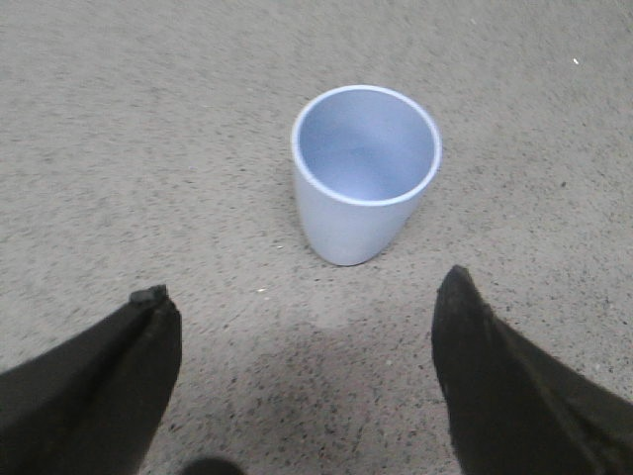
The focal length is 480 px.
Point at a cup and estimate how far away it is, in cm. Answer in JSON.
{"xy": [366, 143], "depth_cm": 30.1}
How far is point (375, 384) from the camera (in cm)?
29.6
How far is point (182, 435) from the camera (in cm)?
27.6
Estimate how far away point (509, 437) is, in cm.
8.1
